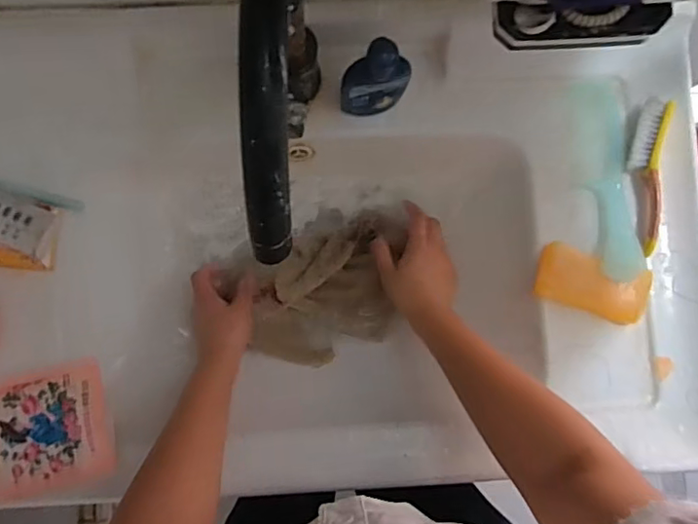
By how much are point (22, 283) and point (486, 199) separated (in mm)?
487

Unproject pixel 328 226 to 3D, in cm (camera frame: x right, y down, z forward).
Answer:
(-2.4, -4.0, 64.5)

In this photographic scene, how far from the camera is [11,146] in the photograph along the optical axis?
0.538m

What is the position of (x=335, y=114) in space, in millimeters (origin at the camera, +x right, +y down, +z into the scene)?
(-15, -161, 623)

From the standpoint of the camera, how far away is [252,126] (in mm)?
258

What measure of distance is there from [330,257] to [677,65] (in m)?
0.407

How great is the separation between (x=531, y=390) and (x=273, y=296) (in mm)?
292

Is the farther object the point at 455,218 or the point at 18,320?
the point at 455,218

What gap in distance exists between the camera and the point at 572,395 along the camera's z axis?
0.578 metres

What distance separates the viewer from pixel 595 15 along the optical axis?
448 millimetres

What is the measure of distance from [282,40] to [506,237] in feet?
1.415

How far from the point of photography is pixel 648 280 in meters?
0.584

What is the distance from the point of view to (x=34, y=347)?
0.549 meters

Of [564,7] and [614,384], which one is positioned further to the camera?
[614,384]

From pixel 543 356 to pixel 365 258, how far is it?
8.41 inches

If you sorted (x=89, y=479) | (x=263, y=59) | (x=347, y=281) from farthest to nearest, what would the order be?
1. (x=347, y=281)
2. (x=89, y=479)
3. (x=263, y=59)

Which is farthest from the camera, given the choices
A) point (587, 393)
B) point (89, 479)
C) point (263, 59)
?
point (587, 393)

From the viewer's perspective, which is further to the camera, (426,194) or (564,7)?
(426,194)

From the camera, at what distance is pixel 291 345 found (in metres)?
0.641

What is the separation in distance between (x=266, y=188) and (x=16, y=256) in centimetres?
37.3

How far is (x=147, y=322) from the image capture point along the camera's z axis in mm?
580

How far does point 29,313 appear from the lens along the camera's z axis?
549 mm

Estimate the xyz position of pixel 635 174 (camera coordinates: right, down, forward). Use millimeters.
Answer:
(291, -89, 594)
